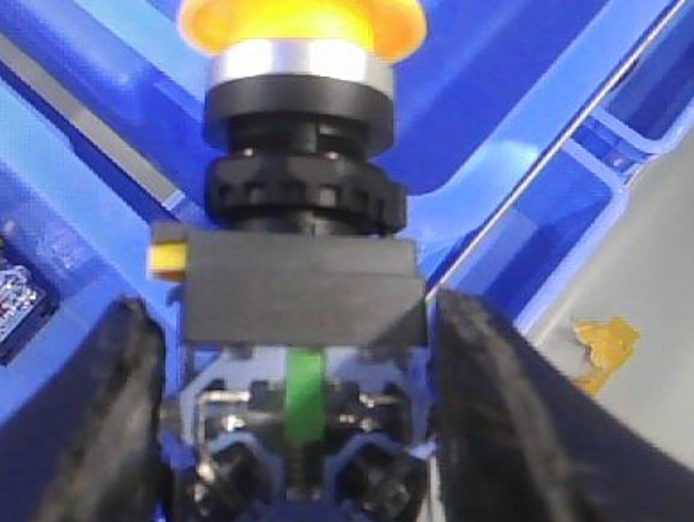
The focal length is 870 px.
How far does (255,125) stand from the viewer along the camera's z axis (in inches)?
4.74

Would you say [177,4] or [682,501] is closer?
[682,501]

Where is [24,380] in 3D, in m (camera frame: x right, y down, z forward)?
(-0.135, 0.050, 0.368)

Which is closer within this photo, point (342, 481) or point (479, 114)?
point (342, 481)

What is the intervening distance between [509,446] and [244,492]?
39 mm

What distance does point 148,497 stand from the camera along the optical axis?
0.329 ft

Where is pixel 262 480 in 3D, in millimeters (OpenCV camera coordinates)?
(-10, 26, 110)

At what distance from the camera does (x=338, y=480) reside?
0.112 m

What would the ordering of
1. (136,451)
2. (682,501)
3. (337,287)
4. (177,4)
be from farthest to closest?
(177,4)
(337,287)
(136,451)
(682,501)

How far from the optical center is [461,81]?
44.1 cm

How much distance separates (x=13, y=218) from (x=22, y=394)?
0.090m

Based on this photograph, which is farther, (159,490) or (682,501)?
(159,490)

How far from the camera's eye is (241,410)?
110 mm

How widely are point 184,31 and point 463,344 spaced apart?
6.4 centimetres

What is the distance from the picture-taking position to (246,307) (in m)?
0.111

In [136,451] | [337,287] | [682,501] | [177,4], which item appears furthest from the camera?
[177,4]

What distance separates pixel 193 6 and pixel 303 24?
0.017 metres

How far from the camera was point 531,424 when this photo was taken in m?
0.083

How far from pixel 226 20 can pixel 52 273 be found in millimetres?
252

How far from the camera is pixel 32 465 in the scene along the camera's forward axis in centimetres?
7.4

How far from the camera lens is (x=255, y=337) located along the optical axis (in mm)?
110

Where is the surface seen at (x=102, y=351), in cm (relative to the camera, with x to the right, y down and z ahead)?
(-2.7, 1.0, 9.7)
